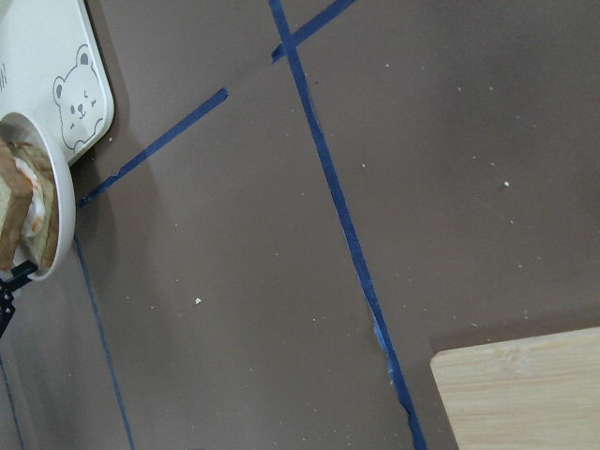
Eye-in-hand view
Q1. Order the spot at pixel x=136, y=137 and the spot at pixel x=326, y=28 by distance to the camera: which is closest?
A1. The spot at pixel x=326, y=28, by the look of it.

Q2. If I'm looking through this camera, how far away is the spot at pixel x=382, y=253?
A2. The spot at pixel x=382, y=253 sits about 11.8 in away.

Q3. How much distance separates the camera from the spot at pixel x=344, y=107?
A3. The depth is 11.9 in.

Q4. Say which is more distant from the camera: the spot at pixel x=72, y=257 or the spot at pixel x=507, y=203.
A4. The farther one is the spot at pixel x=72, y=257.

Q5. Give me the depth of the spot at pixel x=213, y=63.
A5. Depth: 14.7 in.

